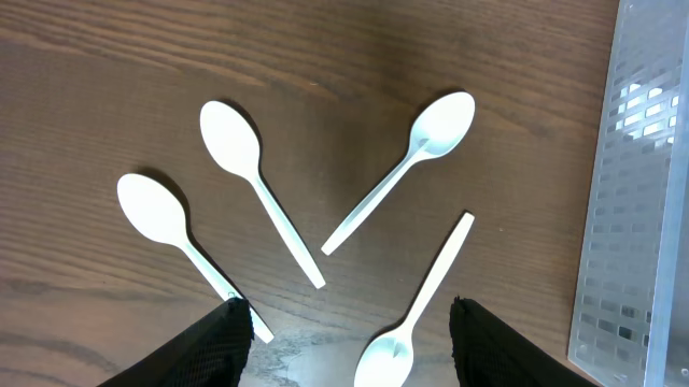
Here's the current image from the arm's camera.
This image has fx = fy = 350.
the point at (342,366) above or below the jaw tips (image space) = below
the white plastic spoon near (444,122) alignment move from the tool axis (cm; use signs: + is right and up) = 7.7, 0.2
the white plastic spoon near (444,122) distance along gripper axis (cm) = 20.3
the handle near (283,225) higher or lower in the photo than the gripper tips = higher
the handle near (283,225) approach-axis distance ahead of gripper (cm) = 16.7
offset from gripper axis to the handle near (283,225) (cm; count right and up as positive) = -5.0, -7.2
